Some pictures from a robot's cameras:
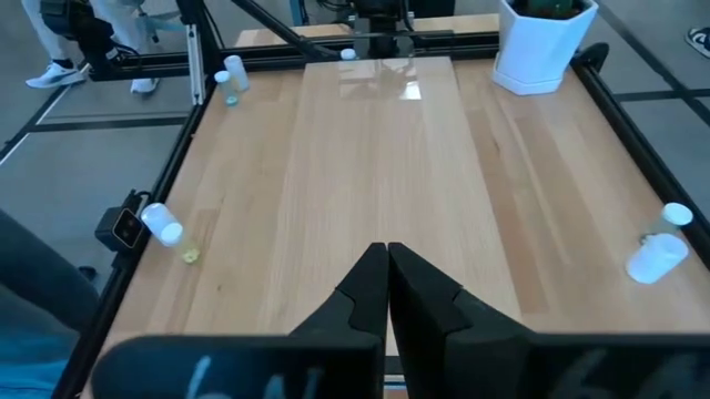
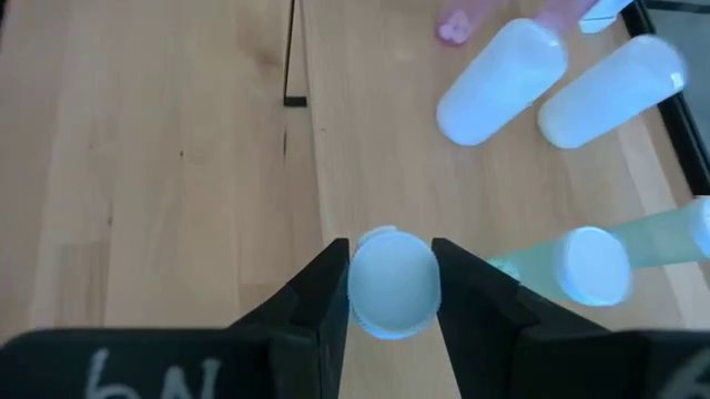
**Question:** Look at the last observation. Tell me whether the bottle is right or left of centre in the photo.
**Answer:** right

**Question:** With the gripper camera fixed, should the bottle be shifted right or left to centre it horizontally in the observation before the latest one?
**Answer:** right

